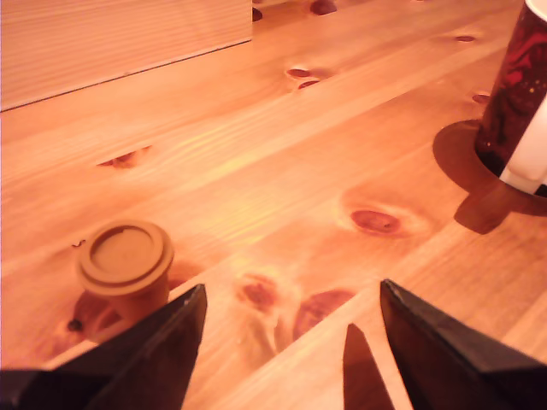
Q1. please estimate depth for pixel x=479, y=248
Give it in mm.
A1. 172 millimetres

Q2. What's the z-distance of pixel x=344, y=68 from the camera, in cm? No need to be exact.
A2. 29 centimetres

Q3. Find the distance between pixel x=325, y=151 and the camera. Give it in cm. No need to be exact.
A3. 22 centimetres

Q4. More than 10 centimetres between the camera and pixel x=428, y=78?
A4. yes

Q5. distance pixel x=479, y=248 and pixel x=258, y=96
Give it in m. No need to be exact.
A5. 0.16 metres

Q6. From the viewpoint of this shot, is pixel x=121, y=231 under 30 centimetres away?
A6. yes

